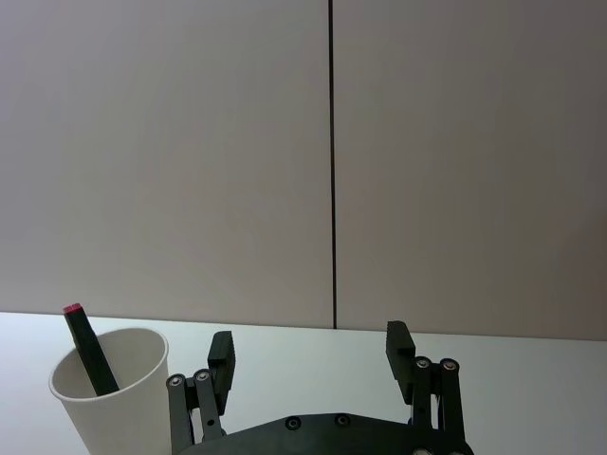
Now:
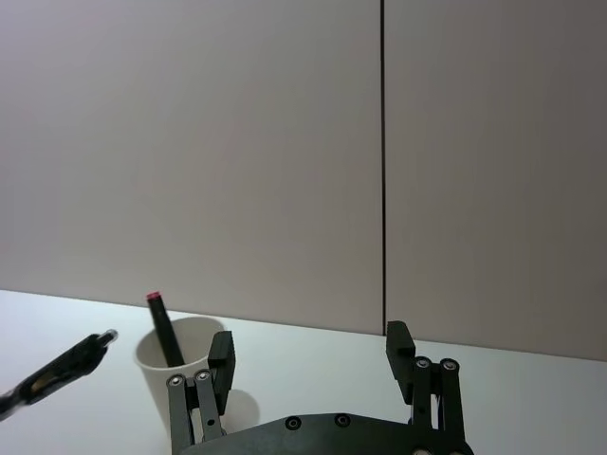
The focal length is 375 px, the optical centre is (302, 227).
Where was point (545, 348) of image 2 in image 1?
[492, 329]
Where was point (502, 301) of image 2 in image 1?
[452, 287]
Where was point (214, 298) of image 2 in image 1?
[152, 301]
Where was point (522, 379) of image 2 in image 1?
[473, 362]
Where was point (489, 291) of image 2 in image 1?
[441, 277]
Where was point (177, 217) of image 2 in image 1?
[104, 214]
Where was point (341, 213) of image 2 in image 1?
[290, 204]
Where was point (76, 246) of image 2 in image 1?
out of view
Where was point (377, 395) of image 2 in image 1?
[336, 393]
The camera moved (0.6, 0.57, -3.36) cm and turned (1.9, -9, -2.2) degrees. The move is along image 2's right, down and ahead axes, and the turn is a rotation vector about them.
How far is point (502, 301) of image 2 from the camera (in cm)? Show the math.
Match in image 1: (452, 287)
Lens distortion: small
Without the rotation = (452, 287) rotated by (-1.9, 9, 2.2) degrees = (524, 313)
Parallax in x = 524 - 502 = 22 px
Pixels from centre = 524 - 302 = 222 px
Depth = (focal length × move right - pixels from centre × move ahead) / parallax = (375 × 0.6 - 222 × (-3.36)) / 22 = (225 - (-745.92)) / 22 = 970.92 / 22 = 44.1 cm
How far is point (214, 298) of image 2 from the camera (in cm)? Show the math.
Match in image 1: (152, 301)
Lens distortion: small
Without the rotation = (152, 301) rotated by (-1.9, 9, 2.2) degrees = (213, 306)
Parallax in y = 306 - 298 = 8 px, too small to triangulate
Estimated depth ≈ 57.6 cm
